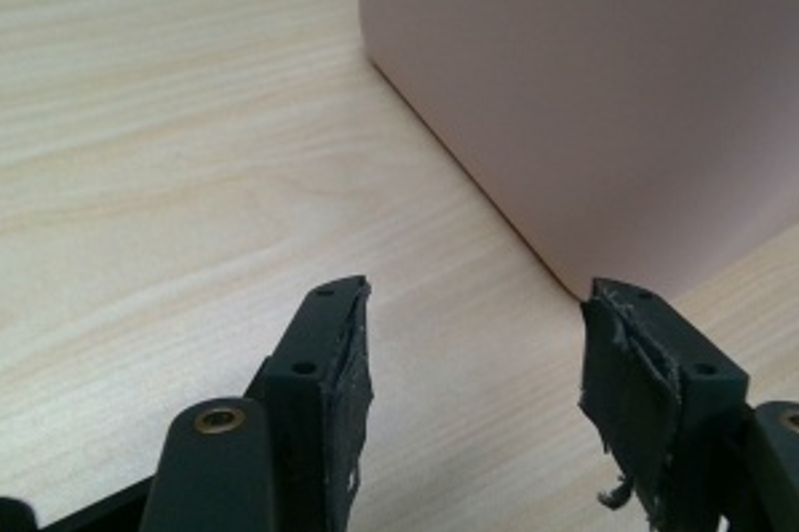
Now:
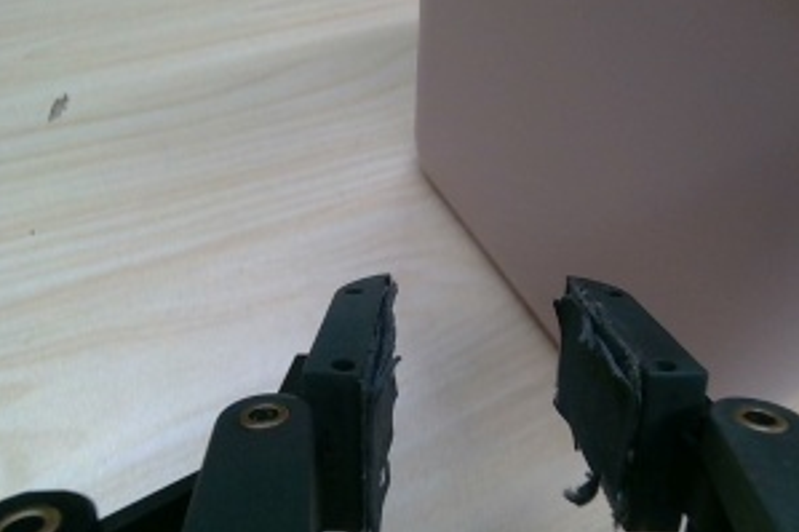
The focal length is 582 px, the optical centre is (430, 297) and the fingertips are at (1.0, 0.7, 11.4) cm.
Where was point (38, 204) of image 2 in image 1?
out of view
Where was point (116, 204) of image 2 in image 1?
[40, 90]
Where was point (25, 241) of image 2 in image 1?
out of view
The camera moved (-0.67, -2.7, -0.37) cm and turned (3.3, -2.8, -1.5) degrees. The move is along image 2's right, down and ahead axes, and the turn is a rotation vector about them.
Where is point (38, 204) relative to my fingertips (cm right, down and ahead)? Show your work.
Same point in image 1: out of view, so can't triangulate
Estimated depth: about 19.9 cm
Right of the camera = (x - centre x) * depth / focal length = (38 - 430) * 19.9 / 582 = -13.4 cm
Down from the camera = (y - centre y) * depth / focal length = (204 - 297) * 19.9 / 582 = -3.2 cm
From the fingertips = (right, down, depth) - fingertips = (-13.4, -3.2, 19.9) - (1.0, 0.7, 11.4) = (-14.4, -3.9, 8.5) cm
Between the fingers? no
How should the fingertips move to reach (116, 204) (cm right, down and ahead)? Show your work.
Same point in image 1: (40, 90)
Lens distortion: small
With the camera's turn undone = (40, 90) rotated by (-3.3, 2.8, 1.5) degrees = (91, 123)
Parallax in y = 123 - 204 = -81 px
Pixels from centre = 123 - 297 = -174 px
Depth = (focal length * move down - pixels from centre * move ahead) / parallax = (582 * (-2.7) - (-174) * (-0.37)) / (-81) = (-1571.4 - 64.38) / (-81) = -1635.78 / (-81) = 20.2 cm
Right of the camera = (x - centre x) * depth / focal length = (116 - 430) * 20.2 / 582 = -10.9 cm
Down from the camera = (y - centre y) * depth / focal length = (204 - 297) * 20.2 / 582 = -3.2 cm
From the fingertips = (right, down, depth) - fingertips = (-10.9, -3.2, 20.2) - (1.0, 0.7, 11.4) = (-11.9, -3.9, 8.8) cm
Between the fingers? no
